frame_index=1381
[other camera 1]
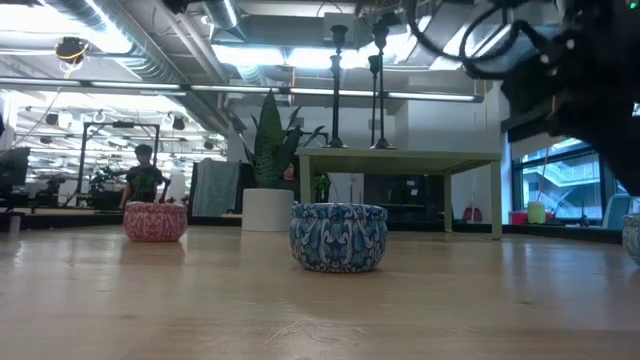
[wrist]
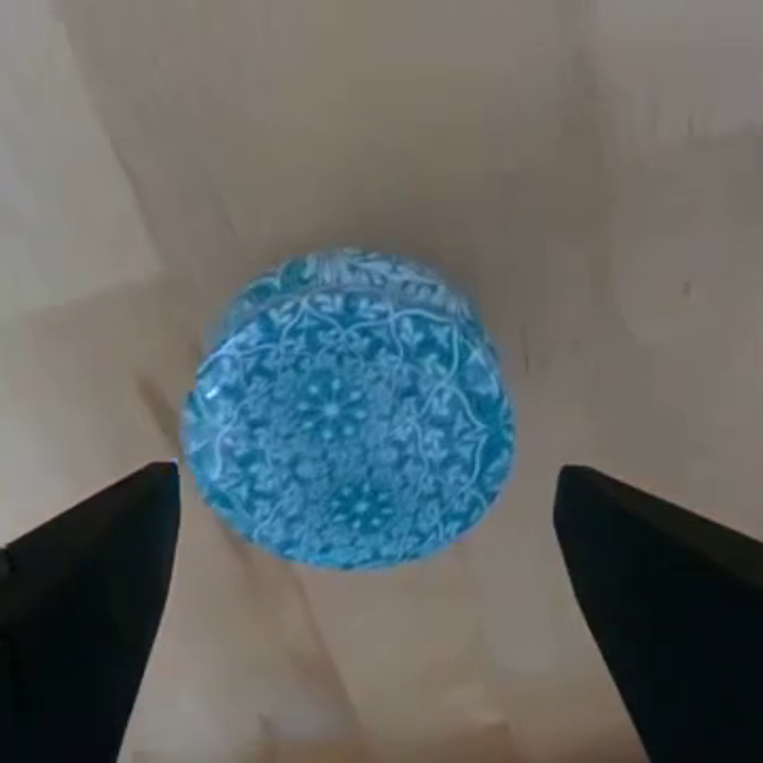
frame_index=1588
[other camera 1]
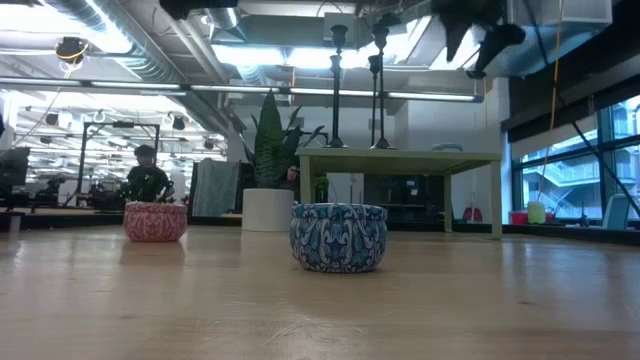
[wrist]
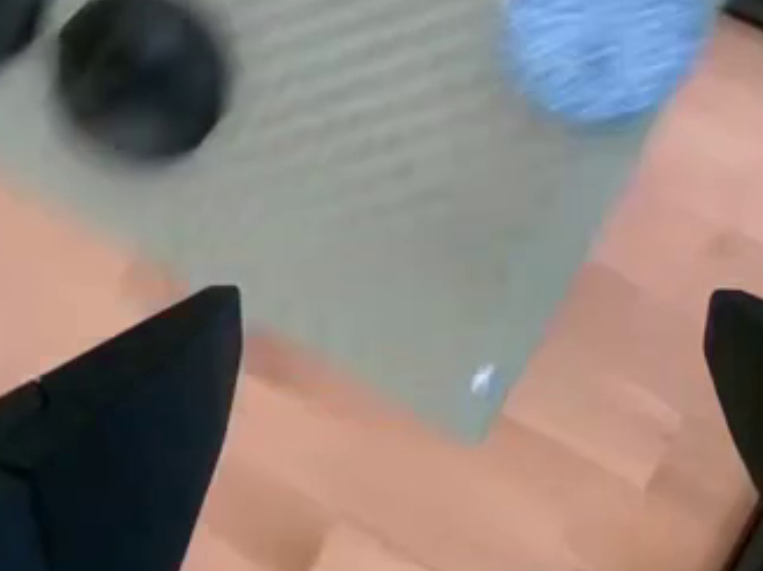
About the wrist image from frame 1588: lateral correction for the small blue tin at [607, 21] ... Right
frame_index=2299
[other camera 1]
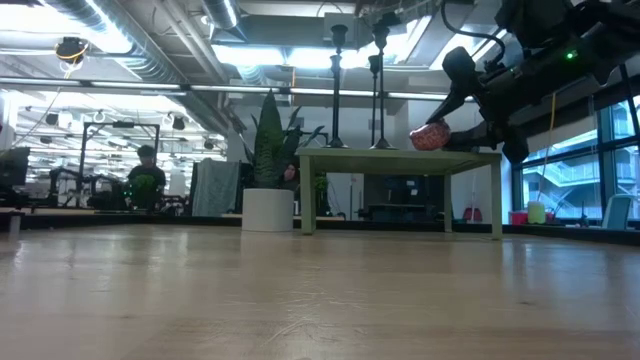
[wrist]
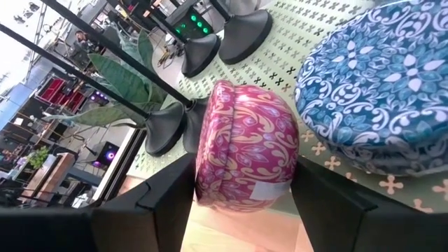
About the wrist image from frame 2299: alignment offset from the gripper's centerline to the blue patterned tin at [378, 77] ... Right: 41 mm, up: 44 mm
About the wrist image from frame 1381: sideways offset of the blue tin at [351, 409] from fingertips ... Left: 4 mm
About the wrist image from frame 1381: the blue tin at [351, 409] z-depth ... 114 mm
